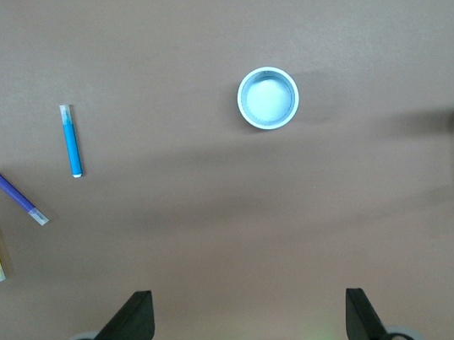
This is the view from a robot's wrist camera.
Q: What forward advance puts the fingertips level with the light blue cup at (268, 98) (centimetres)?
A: Roughly 41 cm
